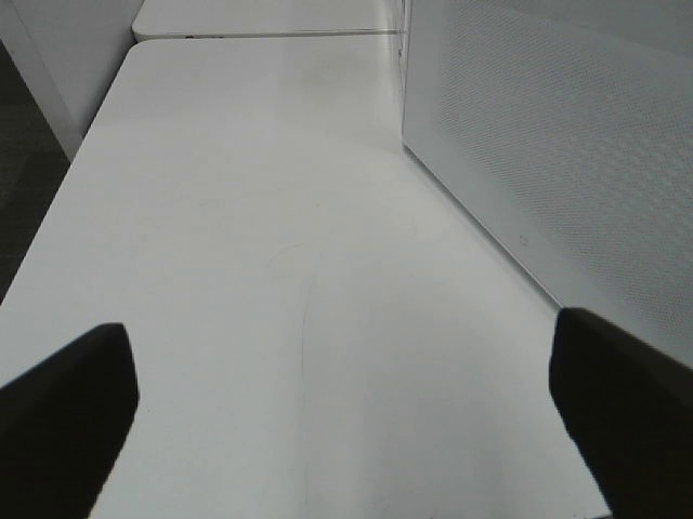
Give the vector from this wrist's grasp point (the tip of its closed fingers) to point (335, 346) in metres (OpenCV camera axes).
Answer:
(-0.007, 0.052, 0.285)

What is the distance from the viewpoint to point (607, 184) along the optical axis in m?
0.32

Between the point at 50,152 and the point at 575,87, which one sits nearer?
the point at 575,87

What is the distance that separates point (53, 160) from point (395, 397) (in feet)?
5.24

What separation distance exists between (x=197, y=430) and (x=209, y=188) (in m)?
0.24

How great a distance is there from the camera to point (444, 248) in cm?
46.7

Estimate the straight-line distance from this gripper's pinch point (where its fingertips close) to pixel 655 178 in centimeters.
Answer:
24.8

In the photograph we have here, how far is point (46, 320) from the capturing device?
1.420 feet

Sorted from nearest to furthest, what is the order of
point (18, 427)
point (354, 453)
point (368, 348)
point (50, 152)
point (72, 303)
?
point (18, 427), point (354, 453), point (368, 348), point (72, 303), point (50, 152)

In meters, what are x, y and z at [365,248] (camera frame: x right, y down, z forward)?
(0.019, 0.011, 0.471)

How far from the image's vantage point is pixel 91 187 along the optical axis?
53.9 cm

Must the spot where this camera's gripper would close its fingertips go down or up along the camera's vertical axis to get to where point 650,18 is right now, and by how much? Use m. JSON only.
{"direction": "up", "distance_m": 0.137}

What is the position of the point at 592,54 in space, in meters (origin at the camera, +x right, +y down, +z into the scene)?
(0.138, -0.101, 0.300)

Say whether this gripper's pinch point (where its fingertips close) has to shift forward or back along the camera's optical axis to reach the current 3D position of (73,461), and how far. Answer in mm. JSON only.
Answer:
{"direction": "back", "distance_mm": 24}

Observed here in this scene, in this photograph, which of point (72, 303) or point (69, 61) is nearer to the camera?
point (72, 303)

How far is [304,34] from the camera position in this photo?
726 mm

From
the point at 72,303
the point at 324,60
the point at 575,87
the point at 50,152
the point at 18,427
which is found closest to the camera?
the point at 18,427

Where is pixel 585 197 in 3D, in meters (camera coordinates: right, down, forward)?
(0.154, -0.025, 0.344)

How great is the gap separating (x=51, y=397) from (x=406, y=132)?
0.48 metres

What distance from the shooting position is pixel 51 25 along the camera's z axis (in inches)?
21.51

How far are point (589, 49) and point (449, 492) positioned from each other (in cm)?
27.5

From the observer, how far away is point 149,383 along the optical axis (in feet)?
1.29

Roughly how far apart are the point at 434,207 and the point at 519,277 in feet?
0.34

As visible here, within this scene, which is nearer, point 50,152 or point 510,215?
point 510,215

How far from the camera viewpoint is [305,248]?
47.4 centimetres

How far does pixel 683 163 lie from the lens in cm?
27.2

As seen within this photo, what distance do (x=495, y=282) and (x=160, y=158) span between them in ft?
1.19
